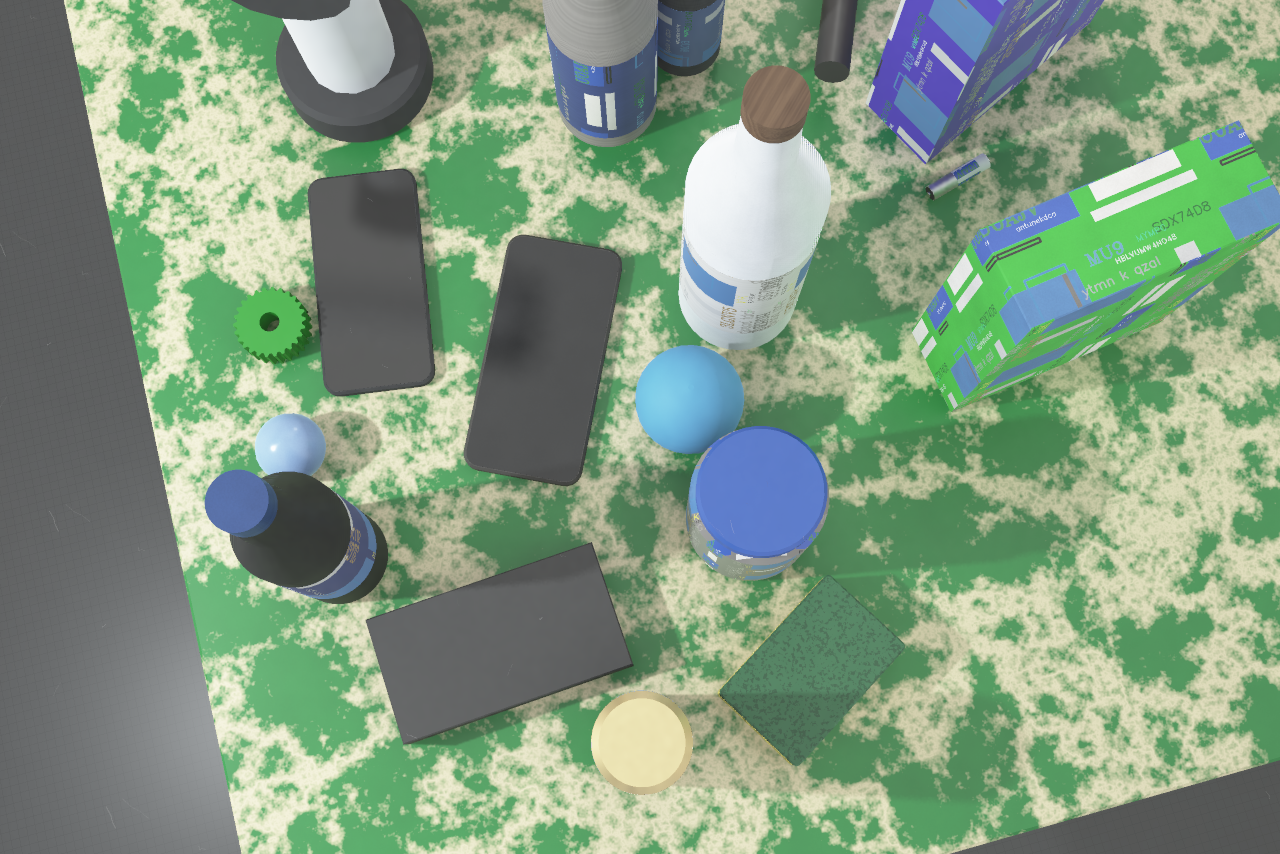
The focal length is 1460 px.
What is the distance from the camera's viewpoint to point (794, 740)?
33.60 inches

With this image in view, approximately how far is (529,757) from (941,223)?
1.408 feet

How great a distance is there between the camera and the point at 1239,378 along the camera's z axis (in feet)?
3.04

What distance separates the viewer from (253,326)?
917 mm

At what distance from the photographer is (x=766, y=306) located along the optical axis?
83.9cm

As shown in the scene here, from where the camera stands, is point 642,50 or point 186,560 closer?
point 642,50

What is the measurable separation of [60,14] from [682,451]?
1445mm

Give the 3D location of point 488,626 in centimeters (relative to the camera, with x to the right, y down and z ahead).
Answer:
(-9.1, 12.0, 87.2)

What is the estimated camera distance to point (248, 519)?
2.228ft

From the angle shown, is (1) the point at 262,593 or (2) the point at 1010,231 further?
(1) the point at 262,593

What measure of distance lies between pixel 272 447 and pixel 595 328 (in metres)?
0.21

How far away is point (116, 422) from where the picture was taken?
1.83 metres

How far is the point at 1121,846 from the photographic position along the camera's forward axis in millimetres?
1723

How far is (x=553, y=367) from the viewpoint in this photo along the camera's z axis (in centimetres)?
92.2

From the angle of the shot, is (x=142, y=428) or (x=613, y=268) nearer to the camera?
(x=613, y=268)

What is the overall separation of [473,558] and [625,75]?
308 mm

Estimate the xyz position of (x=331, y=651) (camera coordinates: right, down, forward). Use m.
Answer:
(-0.190, 0.138, 0.896)
